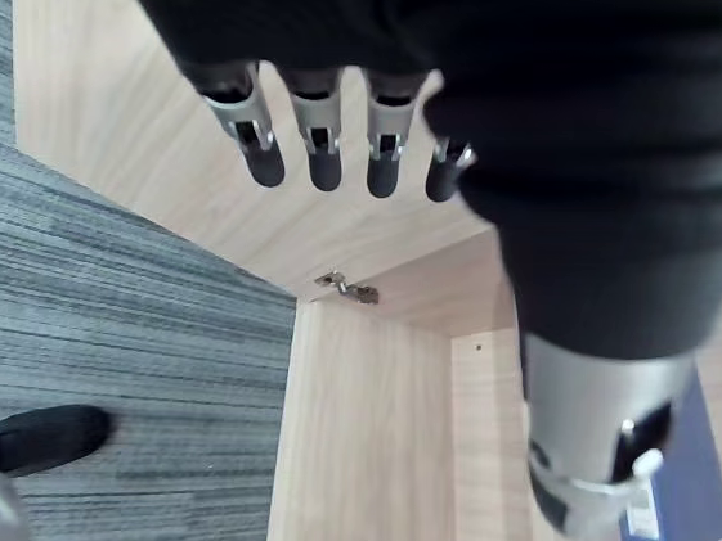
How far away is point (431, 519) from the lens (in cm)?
67.8

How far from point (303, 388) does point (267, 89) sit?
46.6cm

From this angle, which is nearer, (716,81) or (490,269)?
(716,81)

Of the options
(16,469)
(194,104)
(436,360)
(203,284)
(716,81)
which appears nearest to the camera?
(716,81)

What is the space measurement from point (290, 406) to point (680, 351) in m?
0.650

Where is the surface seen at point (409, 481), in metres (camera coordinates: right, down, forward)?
(0.086, 0.370, 0.675)

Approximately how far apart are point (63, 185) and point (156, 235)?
0.419 ft

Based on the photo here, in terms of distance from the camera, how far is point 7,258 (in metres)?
0.498

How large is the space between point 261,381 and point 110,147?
393 mm

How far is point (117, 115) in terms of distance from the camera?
0.370 meters

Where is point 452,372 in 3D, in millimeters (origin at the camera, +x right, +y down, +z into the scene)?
(188, 208, 788)

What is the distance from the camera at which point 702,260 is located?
0.039 metres

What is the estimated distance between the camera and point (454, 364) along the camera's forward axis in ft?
2.578

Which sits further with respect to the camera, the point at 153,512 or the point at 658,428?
the point at 153,512

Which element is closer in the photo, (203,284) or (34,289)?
(34,289)

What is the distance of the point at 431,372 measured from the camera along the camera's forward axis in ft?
2.524

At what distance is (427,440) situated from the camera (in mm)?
721

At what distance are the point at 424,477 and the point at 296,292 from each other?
0.406 m

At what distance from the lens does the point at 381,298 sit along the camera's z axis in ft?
2.043

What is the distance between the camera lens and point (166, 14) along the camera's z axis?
0.062 m

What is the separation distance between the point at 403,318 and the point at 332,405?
0.646 ft

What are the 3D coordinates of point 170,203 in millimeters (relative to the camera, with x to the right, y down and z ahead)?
(-234, -82, 492)

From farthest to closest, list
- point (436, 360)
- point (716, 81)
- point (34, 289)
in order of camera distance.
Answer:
point (436, 360) > point (34, 289) > point (716, 81)
